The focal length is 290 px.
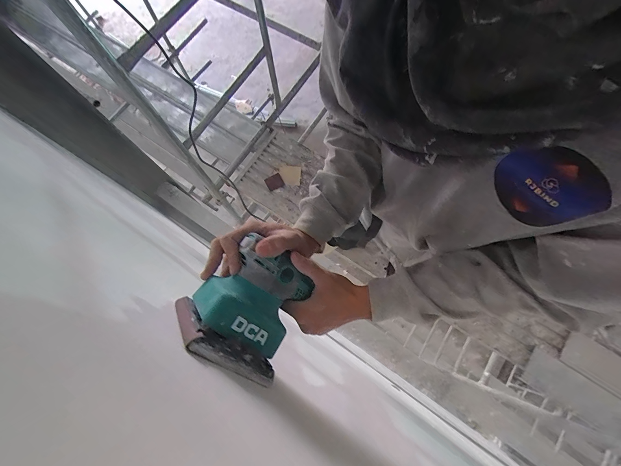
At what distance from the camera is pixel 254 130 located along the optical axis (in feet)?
5.222

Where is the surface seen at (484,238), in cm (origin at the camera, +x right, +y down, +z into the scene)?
(17.6, 0.5, 29.3)

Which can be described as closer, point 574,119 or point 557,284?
point 574,119

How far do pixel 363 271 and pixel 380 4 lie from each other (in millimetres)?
1141

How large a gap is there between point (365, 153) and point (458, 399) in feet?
6.790

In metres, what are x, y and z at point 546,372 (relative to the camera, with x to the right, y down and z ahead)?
(0.884, 0.525, 1.086)

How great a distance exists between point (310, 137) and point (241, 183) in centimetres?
78.4

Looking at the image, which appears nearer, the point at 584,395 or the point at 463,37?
the point at 463,37

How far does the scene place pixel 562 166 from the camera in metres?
0.192

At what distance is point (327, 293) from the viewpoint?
33.5 cm

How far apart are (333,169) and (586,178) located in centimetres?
26.0

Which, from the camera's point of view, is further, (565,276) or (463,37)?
(565,276)

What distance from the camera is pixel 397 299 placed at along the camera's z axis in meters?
0.328

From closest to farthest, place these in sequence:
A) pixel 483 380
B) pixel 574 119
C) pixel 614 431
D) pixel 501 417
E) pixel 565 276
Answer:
pixel 574 119 → pixel 565 276 → pixel 614 431 → pixel 483 380 → pixel 501 417

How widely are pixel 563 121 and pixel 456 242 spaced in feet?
0.666

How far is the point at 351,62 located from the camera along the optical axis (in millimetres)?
259

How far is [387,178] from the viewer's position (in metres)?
0.390

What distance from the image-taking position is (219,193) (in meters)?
1.458

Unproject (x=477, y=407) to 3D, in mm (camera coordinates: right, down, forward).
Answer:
(1058, 1110, 1836)

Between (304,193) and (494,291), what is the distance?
1.112 meters

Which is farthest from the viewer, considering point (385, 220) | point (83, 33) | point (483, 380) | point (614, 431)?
point (483, 380)

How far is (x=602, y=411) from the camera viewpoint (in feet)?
3.473

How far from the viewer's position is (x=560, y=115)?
152 millimetres
